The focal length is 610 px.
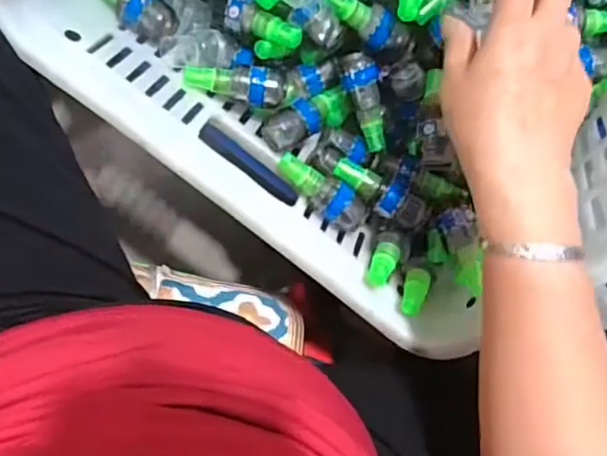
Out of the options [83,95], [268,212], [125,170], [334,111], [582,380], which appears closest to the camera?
[582,380]

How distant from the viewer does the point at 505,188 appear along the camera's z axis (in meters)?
0.333

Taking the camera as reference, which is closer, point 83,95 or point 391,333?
point 83,95

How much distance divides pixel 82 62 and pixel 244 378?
243 millimetres

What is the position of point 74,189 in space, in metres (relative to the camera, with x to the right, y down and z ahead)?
(-0.165, -0.028, 0.436)

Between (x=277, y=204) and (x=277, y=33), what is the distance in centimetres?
12.6

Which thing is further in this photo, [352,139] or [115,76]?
[352,139]

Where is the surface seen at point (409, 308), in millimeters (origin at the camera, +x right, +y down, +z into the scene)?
(78, 59, 449)

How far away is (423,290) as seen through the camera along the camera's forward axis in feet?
1.517

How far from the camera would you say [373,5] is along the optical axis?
0.454 m

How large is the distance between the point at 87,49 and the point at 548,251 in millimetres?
329

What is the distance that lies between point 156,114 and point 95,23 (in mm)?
87

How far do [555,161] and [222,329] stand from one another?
22.3 centimetres

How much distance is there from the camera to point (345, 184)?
0.454 meters

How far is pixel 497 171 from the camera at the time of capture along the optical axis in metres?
0.335

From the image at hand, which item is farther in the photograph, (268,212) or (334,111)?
(334,111)

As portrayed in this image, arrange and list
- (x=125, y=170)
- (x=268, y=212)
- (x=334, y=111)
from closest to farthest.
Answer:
1. (x=268, y=212)
2. (x=334, y=111)
3. (x=125, y=170)

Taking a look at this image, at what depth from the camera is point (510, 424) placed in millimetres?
333

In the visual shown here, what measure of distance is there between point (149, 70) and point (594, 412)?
363mm

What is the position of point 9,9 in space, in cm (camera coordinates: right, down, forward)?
(-19.5, -14.5, 39.9)

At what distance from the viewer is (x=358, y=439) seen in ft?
1.152

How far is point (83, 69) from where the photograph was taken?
41.2 centimetres

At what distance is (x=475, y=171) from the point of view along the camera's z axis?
34.3 cm
